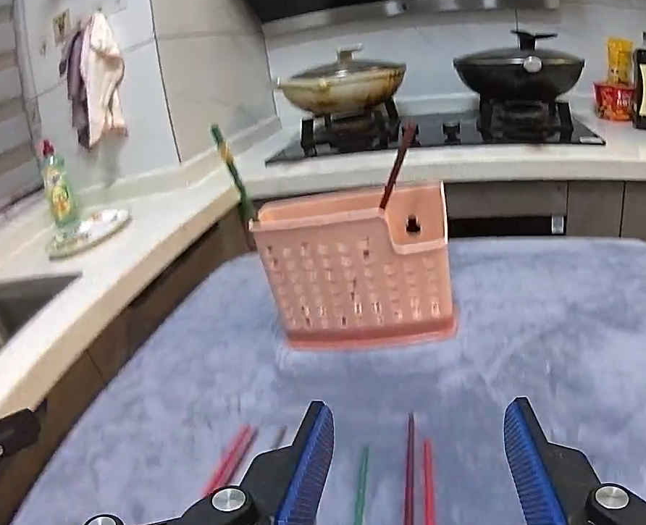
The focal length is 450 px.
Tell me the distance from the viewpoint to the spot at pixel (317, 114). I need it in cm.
108.8 centimetres, roughly.
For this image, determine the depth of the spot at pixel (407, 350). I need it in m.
Roughly 0.440 metres from the viewpoint.
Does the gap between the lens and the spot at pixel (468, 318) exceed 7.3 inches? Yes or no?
yes
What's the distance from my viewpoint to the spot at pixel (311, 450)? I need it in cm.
I'd say 9.6 centimetres.
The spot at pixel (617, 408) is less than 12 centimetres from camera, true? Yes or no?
no
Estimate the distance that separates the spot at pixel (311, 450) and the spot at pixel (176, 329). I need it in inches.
Around 21.1 inches.
